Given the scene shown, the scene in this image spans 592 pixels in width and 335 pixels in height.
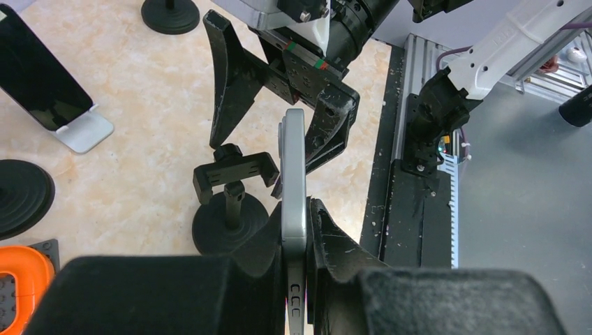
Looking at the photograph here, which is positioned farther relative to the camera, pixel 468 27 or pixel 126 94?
pixel 468 27

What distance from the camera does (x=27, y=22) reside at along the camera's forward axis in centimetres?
54.3

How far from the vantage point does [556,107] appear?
747 mm

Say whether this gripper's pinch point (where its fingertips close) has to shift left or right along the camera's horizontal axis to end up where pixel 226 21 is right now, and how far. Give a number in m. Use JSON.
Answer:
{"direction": "left", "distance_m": 0.052}

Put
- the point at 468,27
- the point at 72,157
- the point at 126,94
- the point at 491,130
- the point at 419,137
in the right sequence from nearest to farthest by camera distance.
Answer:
the point at 72,157 → the point at 126,94 → the point at 419,137 → the point at 491,130 → the point at 468,27

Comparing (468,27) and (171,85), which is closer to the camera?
(171,85)

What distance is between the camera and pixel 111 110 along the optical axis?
49.6 cm

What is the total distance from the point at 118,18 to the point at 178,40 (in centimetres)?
12.6

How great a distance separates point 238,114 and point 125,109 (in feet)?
1.061

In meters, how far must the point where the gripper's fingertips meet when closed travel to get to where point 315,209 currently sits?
0.021

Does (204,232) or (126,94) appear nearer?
(204,232)

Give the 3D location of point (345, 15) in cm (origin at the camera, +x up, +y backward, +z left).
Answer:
(11.5, -22.7, -3.4)

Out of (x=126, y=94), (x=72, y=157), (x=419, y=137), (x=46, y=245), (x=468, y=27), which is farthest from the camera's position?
(x=468, y=27)

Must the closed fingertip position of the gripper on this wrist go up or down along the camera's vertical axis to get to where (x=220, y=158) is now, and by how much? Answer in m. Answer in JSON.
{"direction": "up", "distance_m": 0.027}

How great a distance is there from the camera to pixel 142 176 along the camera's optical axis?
456 mm

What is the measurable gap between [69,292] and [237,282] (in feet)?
0.061

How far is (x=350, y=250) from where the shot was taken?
0.085 metres

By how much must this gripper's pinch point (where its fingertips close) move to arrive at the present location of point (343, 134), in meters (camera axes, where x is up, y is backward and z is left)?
(0.046, -0.091, -0.034)

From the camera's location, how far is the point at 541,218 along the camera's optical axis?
0.574 meters

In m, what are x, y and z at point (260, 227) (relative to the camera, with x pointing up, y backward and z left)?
(-0.089, -0.452, 0.061)

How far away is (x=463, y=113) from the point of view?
48.8cm

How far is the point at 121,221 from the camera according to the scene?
420mm

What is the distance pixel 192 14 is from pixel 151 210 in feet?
1.383

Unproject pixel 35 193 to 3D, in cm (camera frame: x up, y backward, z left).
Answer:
(-3.5, -40.0, 35.6)

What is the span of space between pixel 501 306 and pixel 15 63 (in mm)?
517

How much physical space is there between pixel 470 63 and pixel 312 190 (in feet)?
1.018

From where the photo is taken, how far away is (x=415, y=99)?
0.645 metres
